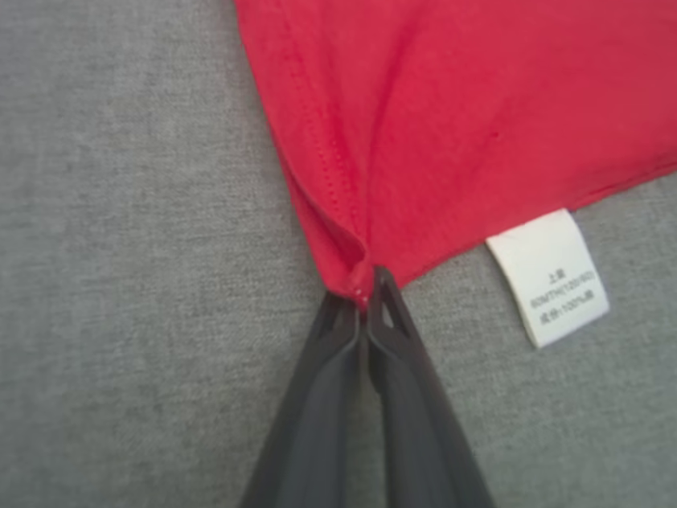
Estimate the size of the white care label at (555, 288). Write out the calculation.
True span ≈ 3.1 cm
Opposite edges: (526, 222), (575, 331)
Span in pixels = √((575 − 526)² + (331 − 222)²) = 120 px
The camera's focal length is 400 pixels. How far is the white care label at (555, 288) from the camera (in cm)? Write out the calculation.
Depth = focal length × true span / span in pixels = 400 × 3.1 / 120 = 10.3 cm
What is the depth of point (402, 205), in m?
0.105
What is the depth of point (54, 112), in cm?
10.1
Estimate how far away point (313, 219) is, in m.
0.098
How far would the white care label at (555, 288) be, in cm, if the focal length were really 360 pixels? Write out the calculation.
Depth = focal length × true span / span in pixels = 360 × 3.1 / 120 = 9.3 cm
